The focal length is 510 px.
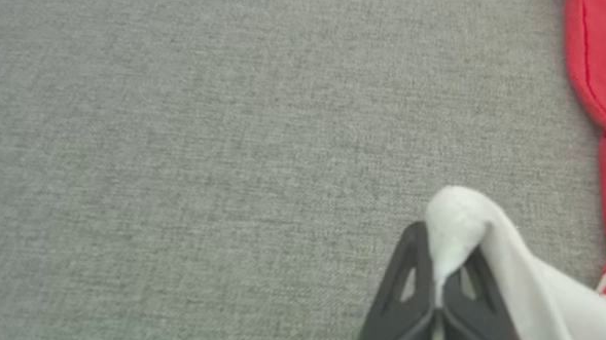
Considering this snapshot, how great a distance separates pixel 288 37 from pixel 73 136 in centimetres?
7.8

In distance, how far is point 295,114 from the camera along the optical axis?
0.550 ft

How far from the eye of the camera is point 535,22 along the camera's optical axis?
0.634 feet

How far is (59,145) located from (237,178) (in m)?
0.055

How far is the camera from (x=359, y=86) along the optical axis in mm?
174

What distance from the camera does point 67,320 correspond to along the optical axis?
0.132 m

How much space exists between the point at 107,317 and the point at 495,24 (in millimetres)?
167

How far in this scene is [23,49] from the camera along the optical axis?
0.198 metres

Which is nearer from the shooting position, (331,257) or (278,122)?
(331,257)

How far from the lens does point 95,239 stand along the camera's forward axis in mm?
145

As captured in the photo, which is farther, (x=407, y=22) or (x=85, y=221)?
(x=407, y=22)

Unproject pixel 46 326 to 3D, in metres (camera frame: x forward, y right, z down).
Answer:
(0.132, -0.060, 0.038)

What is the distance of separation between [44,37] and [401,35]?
12.7cm

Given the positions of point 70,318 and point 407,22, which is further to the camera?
point 407,22

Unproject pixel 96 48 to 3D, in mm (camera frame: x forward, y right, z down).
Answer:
(195, -70, -42)

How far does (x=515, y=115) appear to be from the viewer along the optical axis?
0.161m

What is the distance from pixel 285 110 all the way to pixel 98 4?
93 millimetres

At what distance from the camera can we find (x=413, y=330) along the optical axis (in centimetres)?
7.2

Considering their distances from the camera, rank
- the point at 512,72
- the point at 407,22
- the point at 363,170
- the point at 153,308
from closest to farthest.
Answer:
1. the point at 153,308
2. the point at 363,170
3. the point at 512,72
4. the point at 407,22

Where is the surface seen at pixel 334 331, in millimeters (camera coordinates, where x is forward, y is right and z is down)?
(123, 8, 40)

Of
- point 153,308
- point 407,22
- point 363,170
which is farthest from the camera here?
point 407,22

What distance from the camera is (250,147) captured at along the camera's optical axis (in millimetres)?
161
